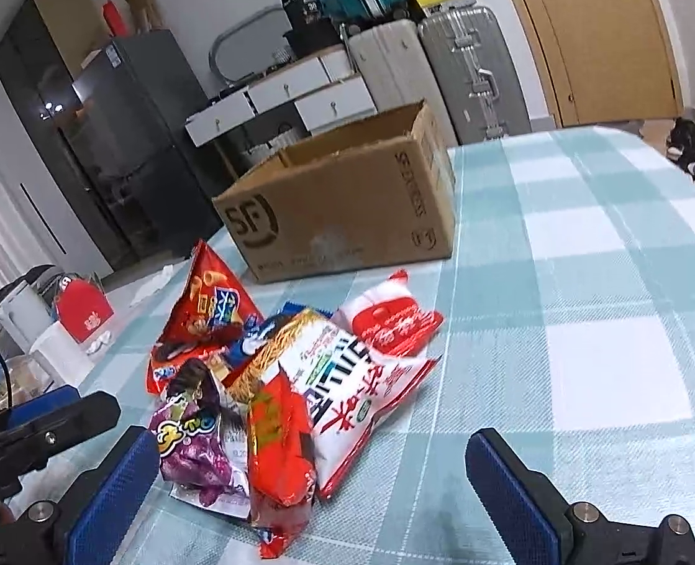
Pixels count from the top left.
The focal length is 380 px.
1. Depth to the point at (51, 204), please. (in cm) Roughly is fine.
279 cm.
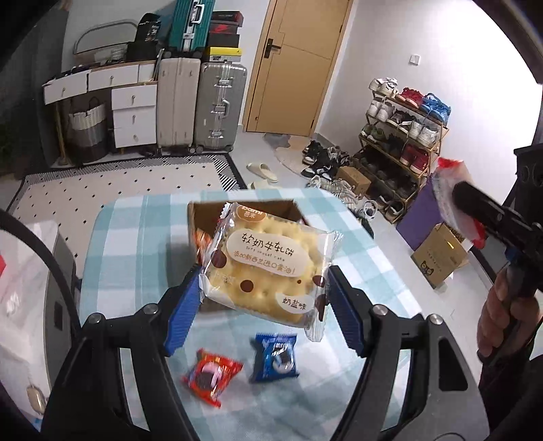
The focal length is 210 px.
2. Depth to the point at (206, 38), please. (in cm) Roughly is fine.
121 cm.
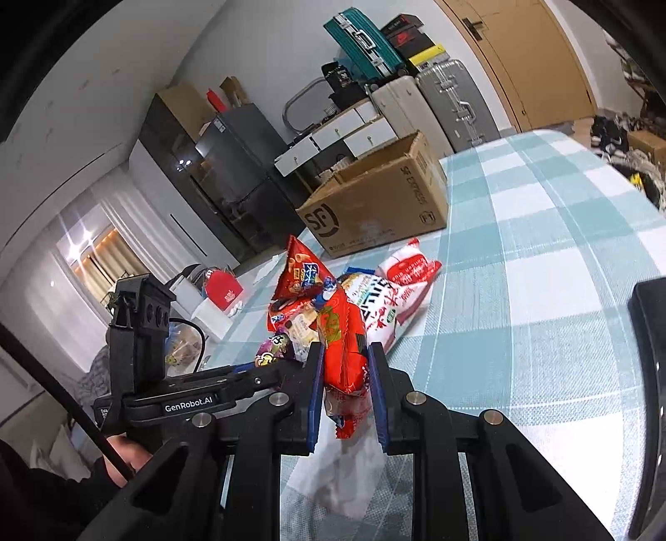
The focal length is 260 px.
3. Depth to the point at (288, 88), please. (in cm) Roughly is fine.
200 cm.
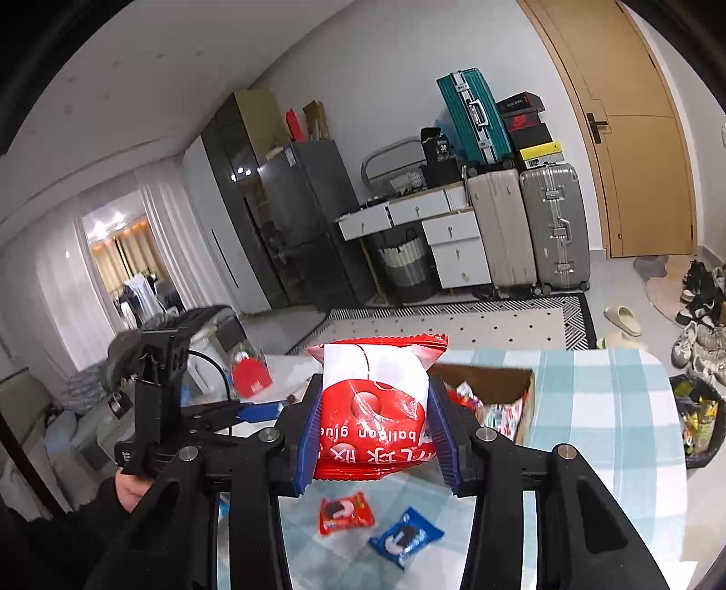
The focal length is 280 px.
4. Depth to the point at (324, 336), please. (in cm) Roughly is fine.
236 cm.
